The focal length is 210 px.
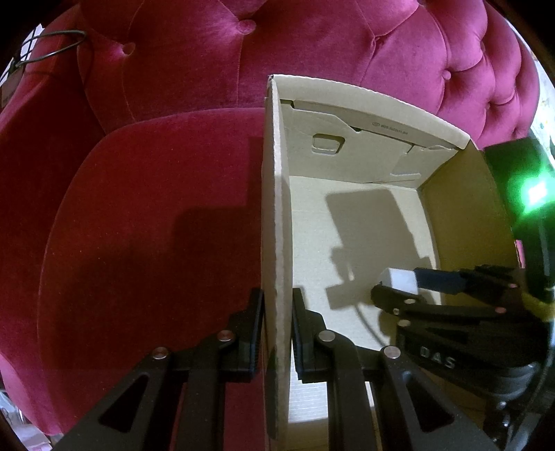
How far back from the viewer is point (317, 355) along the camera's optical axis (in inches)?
2.72

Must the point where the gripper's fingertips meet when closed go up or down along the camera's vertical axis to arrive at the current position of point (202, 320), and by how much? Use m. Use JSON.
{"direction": "down", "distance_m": 0.033}

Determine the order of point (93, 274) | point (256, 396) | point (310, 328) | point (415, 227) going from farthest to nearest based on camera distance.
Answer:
1. point (415, 227)
2. point (93, 274)
3. point (256, 396)
4. point (310, 328)

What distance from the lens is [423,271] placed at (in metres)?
0.159

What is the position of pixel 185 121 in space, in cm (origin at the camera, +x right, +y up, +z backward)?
(-13.1, 17.5, -26.3)

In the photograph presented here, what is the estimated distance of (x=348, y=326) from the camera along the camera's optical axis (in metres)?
0.171

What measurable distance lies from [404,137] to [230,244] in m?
0.195

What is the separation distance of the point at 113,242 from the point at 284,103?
21.3cm

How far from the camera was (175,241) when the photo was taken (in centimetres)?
18.8

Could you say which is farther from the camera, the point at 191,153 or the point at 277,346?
the point at 191,153

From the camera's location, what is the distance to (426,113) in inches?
5.00

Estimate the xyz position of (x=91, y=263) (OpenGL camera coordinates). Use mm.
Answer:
(-199, -26, -169)

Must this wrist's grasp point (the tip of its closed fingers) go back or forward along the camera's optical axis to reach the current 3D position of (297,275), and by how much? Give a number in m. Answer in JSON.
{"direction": "forward", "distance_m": 0.054}

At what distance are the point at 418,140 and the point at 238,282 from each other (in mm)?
218

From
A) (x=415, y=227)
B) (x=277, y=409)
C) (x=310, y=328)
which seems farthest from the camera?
(x=415, y=227)

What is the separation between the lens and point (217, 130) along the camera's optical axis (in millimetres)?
255

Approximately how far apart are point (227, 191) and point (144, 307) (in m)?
0.141

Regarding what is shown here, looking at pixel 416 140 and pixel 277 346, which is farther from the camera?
pixel 416 140

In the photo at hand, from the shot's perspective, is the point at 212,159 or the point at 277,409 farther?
the point at 212,159

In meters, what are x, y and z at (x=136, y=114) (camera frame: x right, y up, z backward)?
(-0.230, 0.209, -0.256)

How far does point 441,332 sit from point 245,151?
0.254m

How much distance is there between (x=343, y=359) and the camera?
0.201ft

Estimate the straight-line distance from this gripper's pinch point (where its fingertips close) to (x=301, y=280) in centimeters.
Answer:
5.7

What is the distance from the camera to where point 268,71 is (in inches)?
9.25

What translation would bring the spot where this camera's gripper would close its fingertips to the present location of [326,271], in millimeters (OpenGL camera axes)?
(47, 6, -57)

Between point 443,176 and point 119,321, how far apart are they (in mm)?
383

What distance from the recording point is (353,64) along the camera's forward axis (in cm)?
21.6
